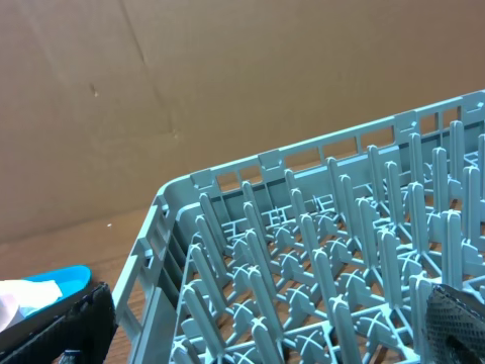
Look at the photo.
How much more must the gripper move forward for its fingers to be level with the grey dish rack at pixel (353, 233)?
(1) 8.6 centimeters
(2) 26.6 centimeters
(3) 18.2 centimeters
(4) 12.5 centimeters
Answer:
2
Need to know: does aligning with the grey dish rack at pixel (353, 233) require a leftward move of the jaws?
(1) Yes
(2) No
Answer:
2
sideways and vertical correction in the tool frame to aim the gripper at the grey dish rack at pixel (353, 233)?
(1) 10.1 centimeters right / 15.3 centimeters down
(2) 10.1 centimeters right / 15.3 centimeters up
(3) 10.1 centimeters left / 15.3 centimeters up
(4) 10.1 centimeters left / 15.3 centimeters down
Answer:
1
